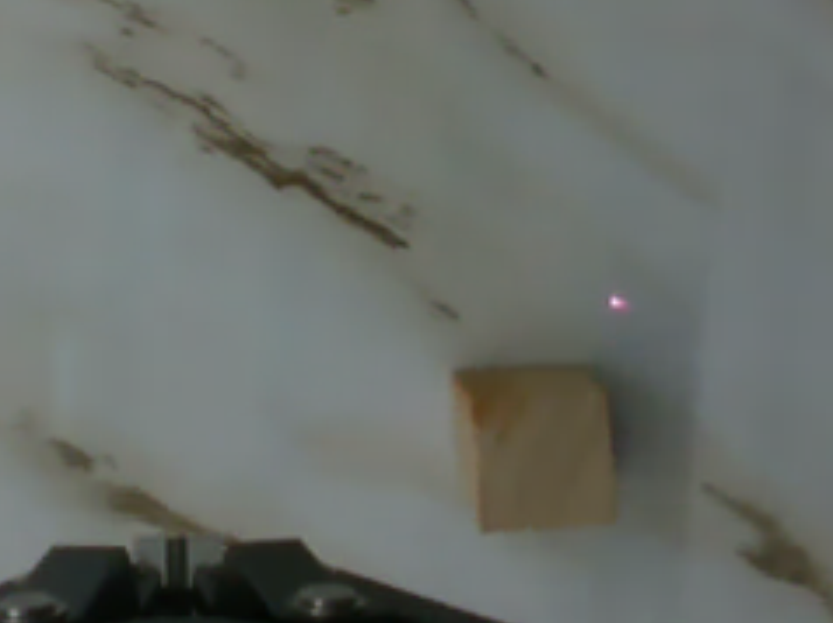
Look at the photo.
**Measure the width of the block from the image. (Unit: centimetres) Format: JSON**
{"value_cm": 3.3}

